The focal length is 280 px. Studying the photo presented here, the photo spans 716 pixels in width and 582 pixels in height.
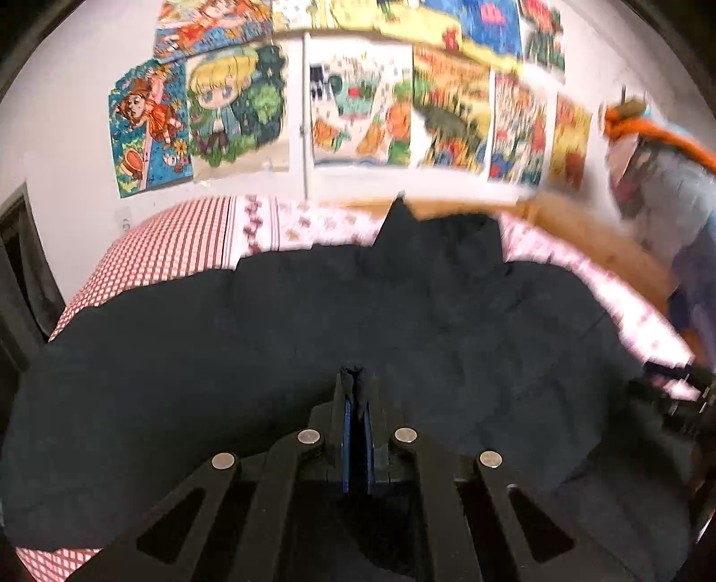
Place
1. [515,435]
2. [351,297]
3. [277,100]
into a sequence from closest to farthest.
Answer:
[515,435]
[351,297]
[277,100]

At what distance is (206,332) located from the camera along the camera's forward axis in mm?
203

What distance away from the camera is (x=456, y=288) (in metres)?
0.352

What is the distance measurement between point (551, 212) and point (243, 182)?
914 millimetres

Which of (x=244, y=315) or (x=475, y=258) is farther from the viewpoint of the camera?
(x=475, y=258)

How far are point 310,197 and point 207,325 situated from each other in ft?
1.830

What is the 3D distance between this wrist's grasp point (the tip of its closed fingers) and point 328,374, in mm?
75

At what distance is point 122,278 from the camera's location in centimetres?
21.0

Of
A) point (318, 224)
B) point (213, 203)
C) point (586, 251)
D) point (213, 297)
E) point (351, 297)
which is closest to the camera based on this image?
point (213, 297)

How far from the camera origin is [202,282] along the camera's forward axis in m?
0.236

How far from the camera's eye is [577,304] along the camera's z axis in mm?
303

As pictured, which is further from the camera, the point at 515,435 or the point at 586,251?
the point at 586,251

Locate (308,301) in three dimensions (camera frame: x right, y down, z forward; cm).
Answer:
(-4.2, -0.9, 25.7)

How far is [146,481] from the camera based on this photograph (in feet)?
0.360

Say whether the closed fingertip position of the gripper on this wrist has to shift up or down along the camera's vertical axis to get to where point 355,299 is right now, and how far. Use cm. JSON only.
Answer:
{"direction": "up", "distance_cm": 4.7}

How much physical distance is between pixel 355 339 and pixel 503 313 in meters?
0.186

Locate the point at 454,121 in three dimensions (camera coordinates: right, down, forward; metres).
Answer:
(0.281, -0.527, 0.600)

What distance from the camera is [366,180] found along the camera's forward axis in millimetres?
671

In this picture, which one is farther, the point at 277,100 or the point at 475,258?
the point at 277,100

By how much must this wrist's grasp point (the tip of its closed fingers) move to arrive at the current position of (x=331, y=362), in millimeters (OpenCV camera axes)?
(-16, 4, 80)

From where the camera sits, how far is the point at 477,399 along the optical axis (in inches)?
7.22

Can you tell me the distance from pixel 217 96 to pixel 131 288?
0.565 meters

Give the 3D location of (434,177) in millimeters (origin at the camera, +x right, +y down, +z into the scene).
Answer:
(229, -380, 696)

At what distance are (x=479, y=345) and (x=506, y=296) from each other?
14.2cm

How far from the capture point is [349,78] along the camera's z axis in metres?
0.498

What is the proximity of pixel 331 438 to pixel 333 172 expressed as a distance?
688 mm

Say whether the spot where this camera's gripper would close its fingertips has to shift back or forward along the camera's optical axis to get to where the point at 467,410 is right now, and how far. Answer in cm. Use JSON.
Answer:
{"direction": "forward", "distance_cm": 4.7}
